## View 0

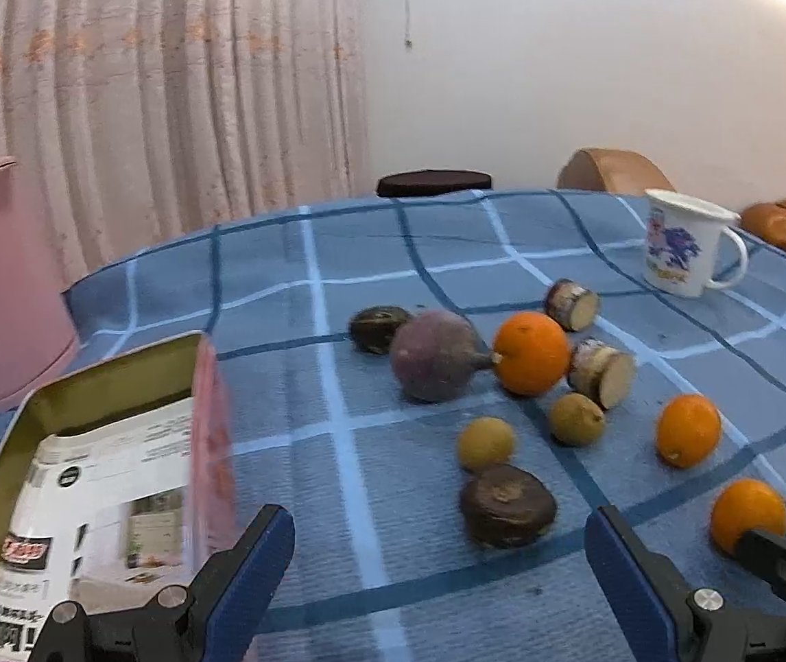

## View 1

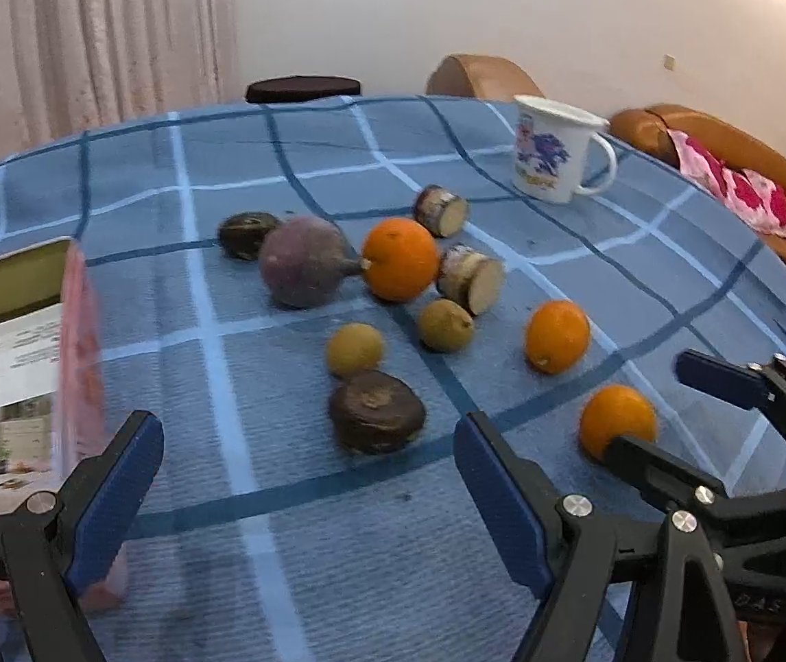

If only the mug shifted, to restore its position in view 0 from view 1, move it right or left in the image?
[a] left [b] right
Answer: [b] right
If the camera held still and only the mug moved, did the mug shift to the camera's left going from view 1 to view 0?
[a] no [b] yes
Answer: [a] no
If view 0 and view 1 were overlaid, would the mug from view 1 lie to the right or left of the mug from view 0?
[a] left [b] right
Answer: [a] left
